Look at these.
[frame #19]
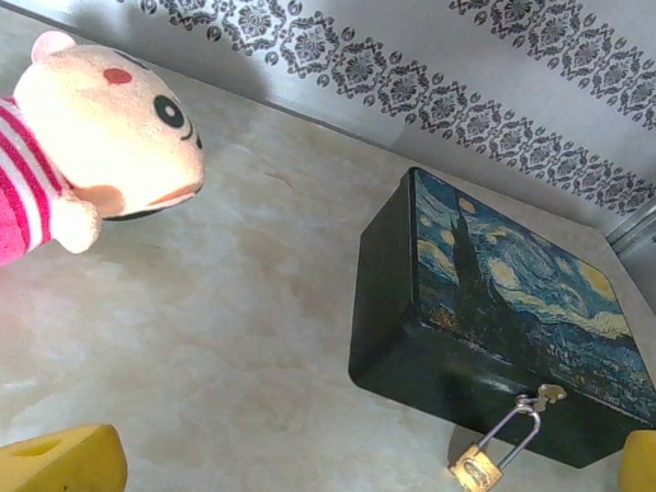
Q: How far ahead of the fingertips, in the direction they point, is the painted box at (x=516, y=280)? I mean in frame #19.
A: 11.2 in
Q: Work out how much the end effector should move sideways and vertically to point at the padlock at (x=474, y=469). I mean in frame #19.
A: right: 2.8 in / down: 8.0 in
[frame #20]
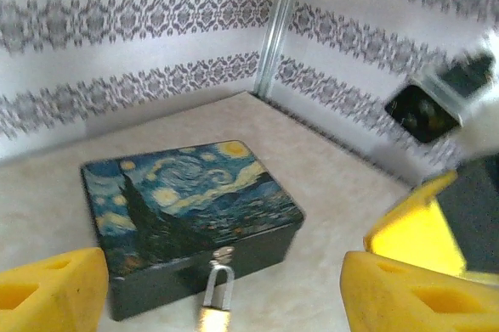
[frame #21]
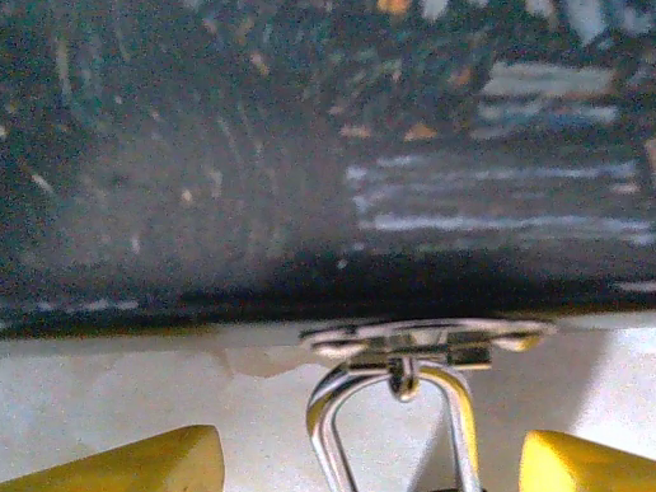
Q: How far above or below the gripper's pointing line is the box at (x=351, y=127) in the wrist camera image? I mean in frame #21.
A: up: 2.5 in
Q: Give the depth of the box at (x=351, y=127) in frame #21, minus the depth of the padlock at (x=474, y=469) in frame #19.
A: -12.0 in
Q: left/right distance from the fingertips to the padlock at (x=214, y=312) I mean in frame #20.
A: left: 0.4 in
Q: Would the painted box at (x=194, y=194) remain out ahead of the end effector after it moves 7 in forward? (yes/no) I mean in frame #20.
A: yes
